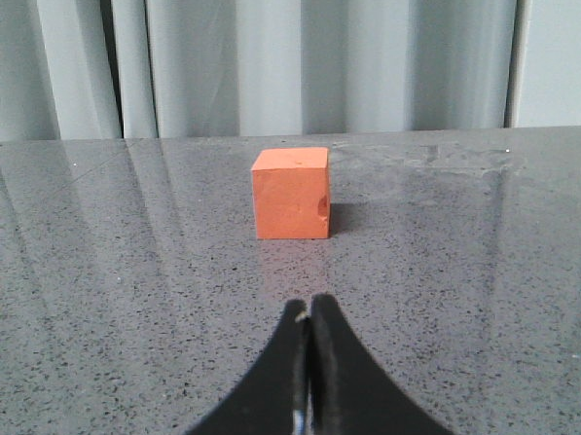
fingertips to the orange cube under 12 cm?
=> no
